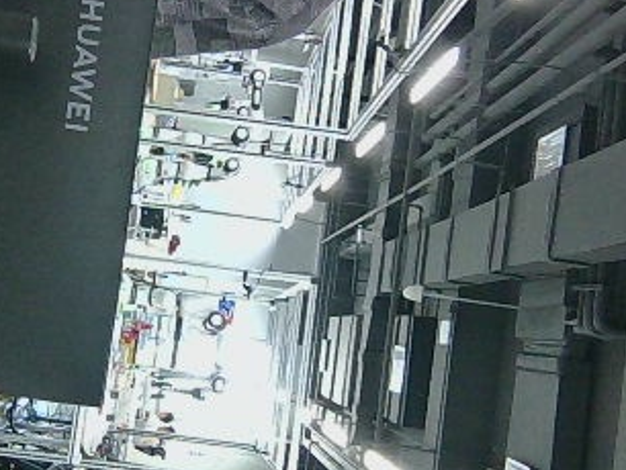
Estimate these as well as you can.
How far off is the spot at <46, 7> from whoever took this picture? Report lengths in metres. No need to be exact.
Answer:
0.73 m
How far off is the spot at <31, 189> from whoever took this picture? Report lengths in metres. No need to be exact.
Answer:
0.72 m
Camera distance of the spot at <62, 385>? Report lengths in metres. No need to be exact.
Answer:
0.72 m
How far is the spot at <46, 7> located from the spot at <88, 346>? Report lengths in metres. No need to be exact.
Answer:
0.27 m
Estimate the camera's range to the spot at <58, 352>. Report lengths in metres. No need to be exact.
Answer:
0.72 m
